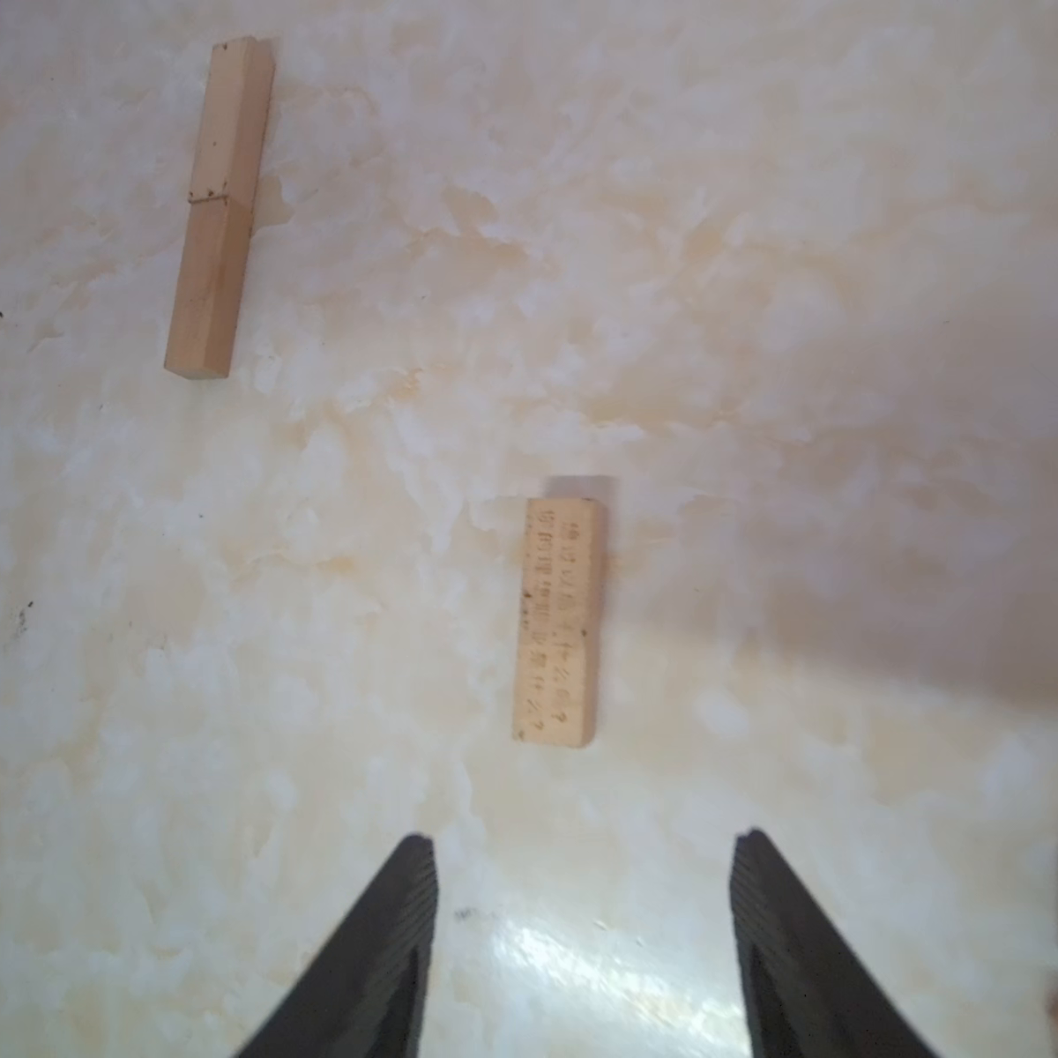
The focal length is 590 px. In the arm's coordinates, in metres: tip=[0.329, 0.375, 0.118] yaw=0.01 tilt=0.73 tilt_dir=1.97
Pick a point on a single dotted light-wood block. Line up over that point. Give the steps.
Single dotted light-wood block: at (556, 623)
Where the gripper would land: (679, 767)
Offset right in the picture ≈ -0.037 m
Offset up in the picture ≈ 0.042 m
Picture right, in the arm's axes = (cos(yaw), sin(yaw)) = (cos(0.01), sin(0.01)) = (1.000, 0.010)
Picture up, in the arm's axes = (-sin(yaw), cos(yaw)) = (-0.010, 1.000)
Move = offset right × picture right + offset up × picture up = -0.037 × (1.000, 0.010) + 0.042 × (-0.010, 1.000) = (-0.037, 0.042) m
Goal = tip + move = (0.329, 0.375) + (-0.037, 0.042) = (0.292, 0.417) m
Distance to move = √((-0.037)² + 0.042²) = 0.056 m
Lined up before the move (within 0.02 m)? 0.056 ≥ 0.02, so no
